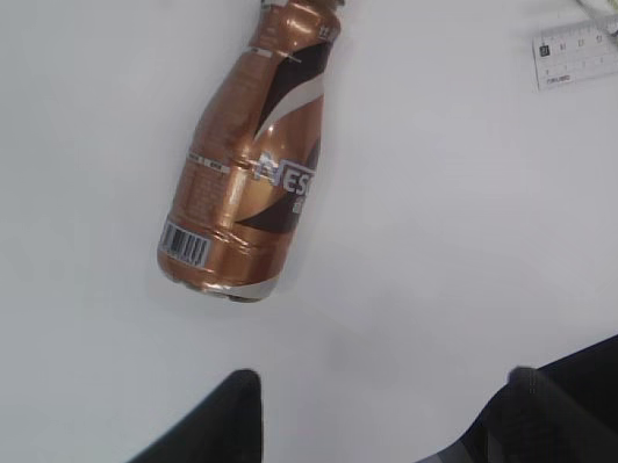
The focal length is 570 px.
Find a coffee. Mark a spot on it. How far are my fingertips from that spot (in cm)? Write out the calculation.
Where the fingertips would meet: pixel (383, 410), depth ≈ 12.0 cm
Coffee: pixel (250, 174), depth ≈ 24.7 cm
Ahead = object depth - fingertip depth = 24.7 - 12.0 = 12.7 cm
Right of the fingertips ≈ -5.5 cm
Down from the fingertips ≈ -6.9 cm
Distance = √(ahead² + right² + down²) = √(12.7² + (-5.5)² + (-6.9)²) = 15.5 cm
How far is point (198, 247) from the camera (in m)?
0.251
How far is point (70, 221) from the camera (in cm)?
29.2
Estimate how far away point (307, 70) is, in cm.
25.4
